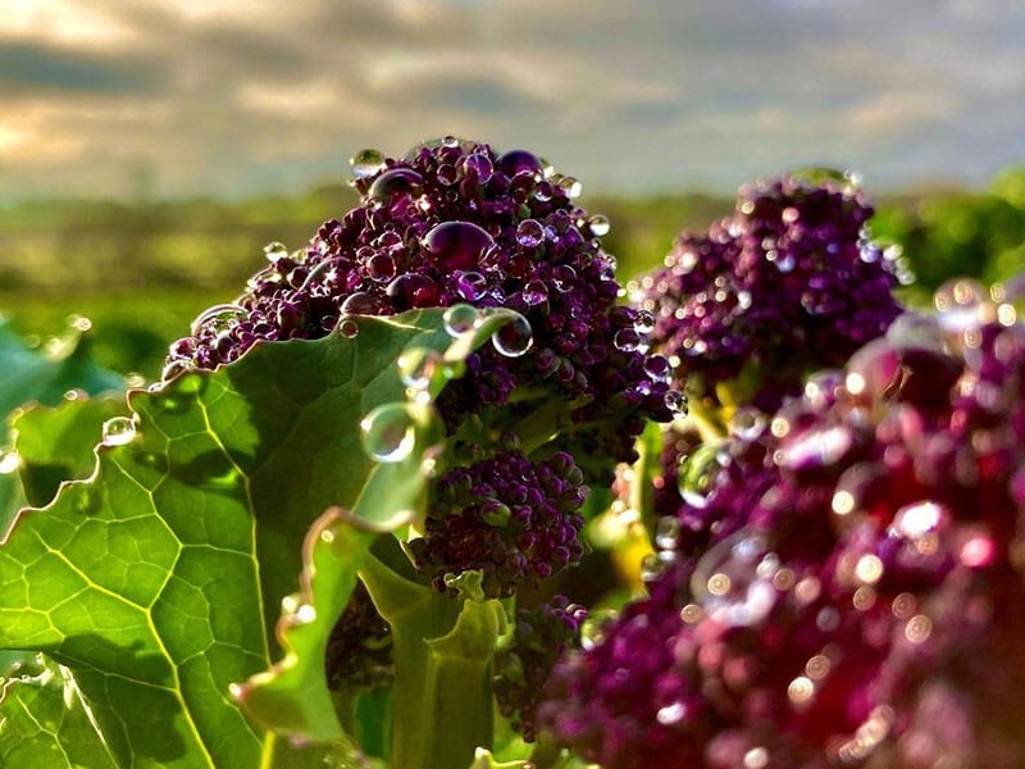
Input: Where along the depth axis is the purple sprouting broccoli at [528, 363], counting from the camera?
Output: 8.3 inches
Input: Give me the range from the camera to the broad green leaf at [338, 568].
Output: 7.2 inches
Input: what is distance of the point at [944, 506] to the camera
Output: 6.2 inches
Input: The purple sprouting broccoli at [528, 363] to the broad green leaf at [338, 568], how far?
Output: 1.5 inches
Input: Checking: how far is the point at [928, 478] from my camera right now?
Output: 6.2 inches
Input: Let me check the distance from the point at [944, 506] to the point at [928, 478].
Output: 0.1 inches
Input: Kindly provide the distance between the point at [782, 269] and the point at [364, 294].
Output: 2.8 inches
